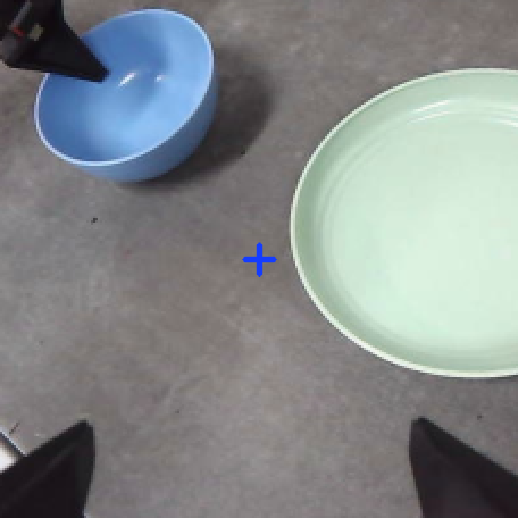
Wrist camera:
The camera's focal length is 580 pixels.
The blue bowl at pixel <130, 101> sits 15.9 inches from the gripper's fingertips.
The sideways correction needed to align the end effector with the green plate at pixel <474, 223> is 5.3 inches to the right.
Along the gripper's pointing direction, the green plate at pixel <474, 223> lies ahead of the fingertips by 9.5 inches.
